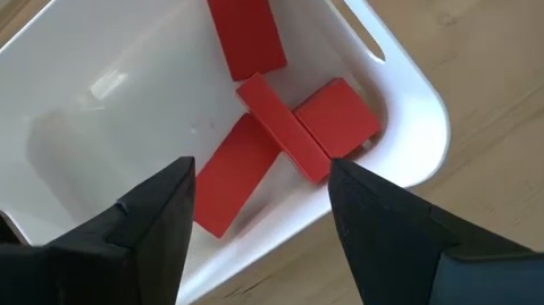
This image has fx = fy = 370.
distance left right from fingers to the white bin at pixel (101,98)?
1) left 9.2 centimetres
2) right 9.2 centimetres
1

gap between jaw tips and the red block at pixel (237,1)?
1) 11.6 centimetres
2) 17.5 centimetres
3) 7.7 centimetres
4) 26.4 centimetres
1

Robot self-check: advance 7.7 centimetres in gripper direction; still short of the white bin?
1) Yes
2) No
1

